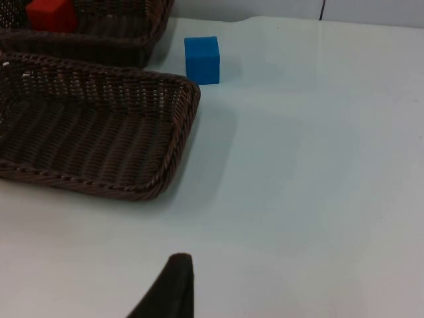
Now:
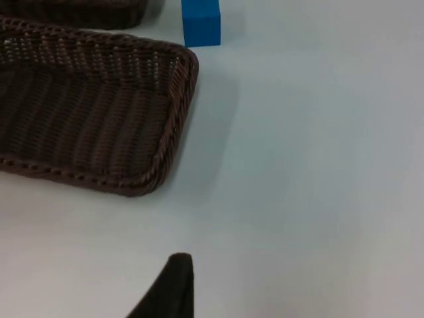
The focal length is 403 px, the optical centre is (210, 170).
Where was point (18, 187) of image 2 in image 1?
[26, 201]
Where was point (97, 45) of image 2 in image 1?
[107, 77]
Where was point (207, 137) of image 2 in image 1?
[207, 158]
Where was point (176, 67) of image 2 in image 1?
[179, 96]
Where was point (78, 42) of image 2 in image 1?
[90, 75]
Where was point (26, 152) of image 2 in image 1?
[36, 168]
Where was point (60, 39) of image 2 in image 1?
[74, 72]
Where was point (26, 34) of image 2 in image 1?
[43, 68]
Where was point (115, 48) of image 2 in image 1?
[124, 79]
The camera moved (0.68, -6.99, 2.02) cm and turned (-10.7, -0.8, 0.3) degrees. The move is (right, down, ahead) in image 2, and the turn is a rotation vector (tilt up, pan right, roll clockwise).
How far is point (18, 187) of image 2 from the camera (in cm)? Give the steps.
In image 1: (26, 201)
Lens distortion: small
Corrected for the turn = (26, 201) rotated by (10.7, 0.8, -0.3) degrees = (32, 126)
Disparity in y = 126 - 187 = -61 px
Pixels from centre = 126 - 170 = -44 px
Depth = (focal length * move down - pixels from centre * move ahead) / disparity = (403 * (-6.99) - (-44) * 2.02) / (-61) = (-2816.97 - (-88.88)) / (-61) = -2728.09 / (-61) = 44.7 cm
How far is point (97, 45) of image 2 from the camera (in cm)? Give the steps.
In image 1: (107, 77)
Lens distortion: small
Corrected for the turn = (107, 77) rotated by (10.7, 0.8, -0.3) degrees = (106, -6)
Disparity in y = -6 - 45 = -51 px
Pixels from centre = -6 - 170 = -176 px
Depth = (focal length * move down - pixels from centre * move ahead) / disparity = (403 * (-6.99) - (-176) * 2.02) / (-51) = (-2816.97 - (-355.52)) / (-51) = -2461.45 / (-51) = 48.3 cm
